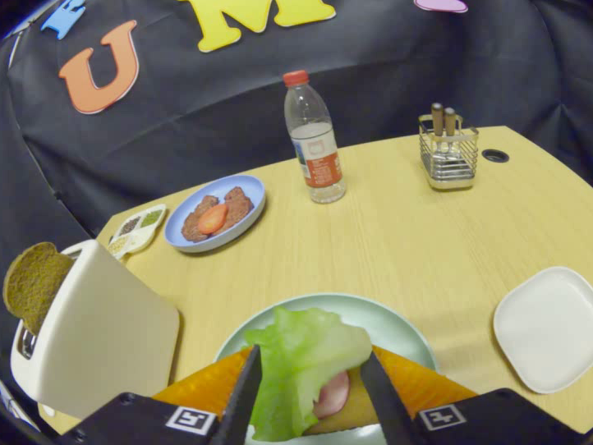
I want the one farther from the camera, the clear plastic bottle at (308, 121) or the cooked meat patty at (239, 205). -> the cooked meat patty
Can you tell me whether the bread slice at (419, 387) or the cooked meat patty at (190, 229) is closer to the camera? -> the bread slice
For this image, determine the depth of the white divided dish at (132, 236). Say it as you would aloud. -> forty-nine centimetres
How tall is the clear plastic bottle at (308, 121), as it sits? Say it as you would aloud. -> twenty-three centimetres
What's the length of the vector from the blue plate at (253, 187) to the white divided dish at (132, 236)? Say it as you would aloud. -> thirty centimetres
